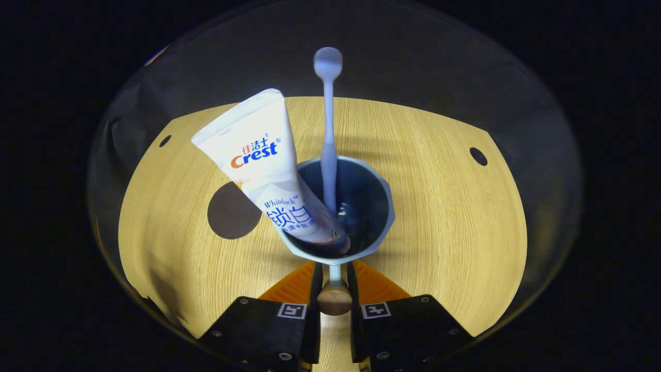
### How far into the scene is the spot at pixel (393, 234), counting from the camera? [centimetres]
The depth is 17.1 centimetres.

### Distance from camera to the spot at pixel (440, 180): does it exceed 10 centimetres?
Yes.

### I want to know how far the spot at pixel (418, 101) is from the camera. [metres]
Around 0.284 metres.

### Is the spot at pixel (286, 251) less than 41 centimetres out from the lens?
Yes.

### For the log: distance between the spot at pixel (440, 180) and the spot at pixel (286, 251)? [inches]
approx 9.2 inches

